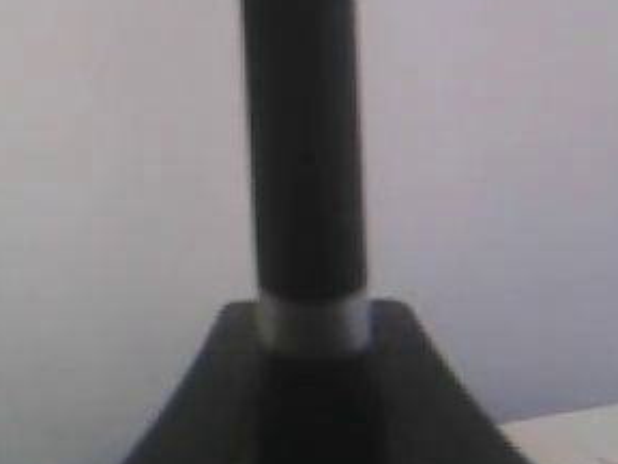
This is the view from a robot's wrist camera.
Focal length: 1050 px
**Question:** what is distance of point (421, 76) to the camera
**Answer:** That's 44.6 centimeters.

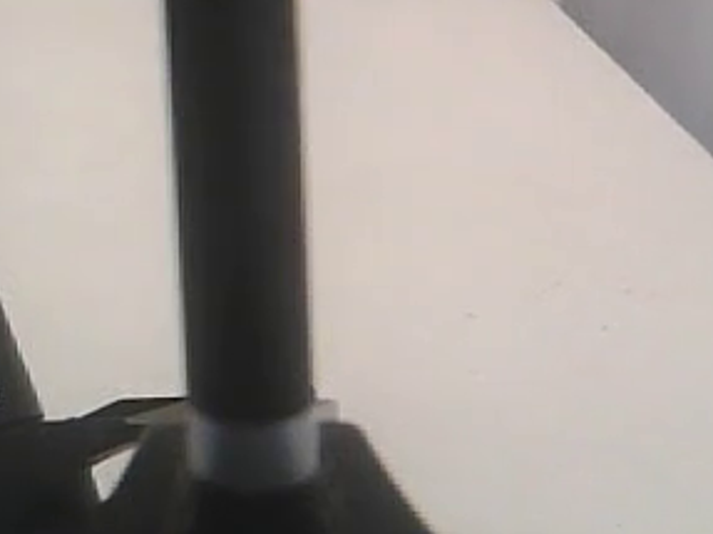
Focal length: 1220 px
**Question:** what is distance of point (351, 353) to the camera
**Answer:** That's 55.4 centimeters.

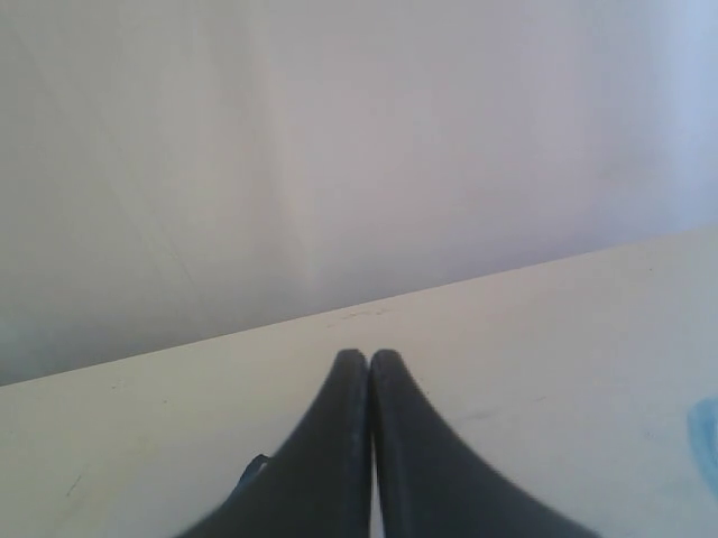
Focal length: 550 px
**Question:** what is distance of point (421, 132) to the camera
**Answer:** That's 71.8 centimeters.

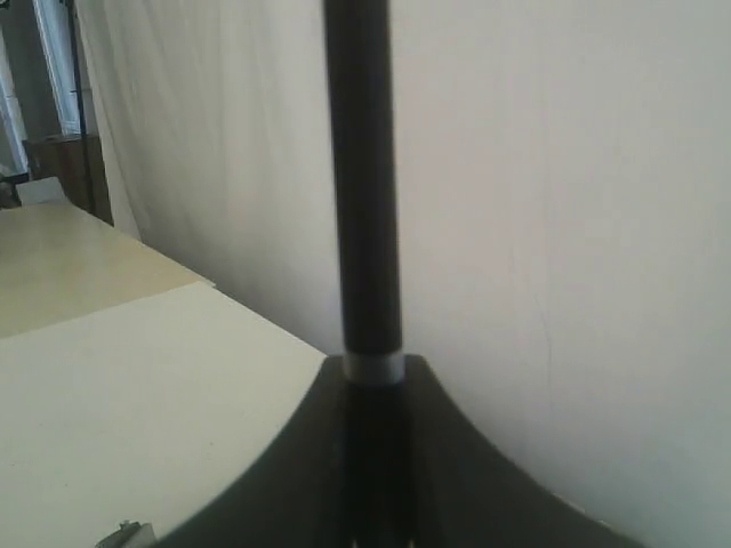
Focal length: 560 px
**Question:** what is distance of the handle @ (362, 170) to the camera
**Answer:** That's 9.0 centimeters.

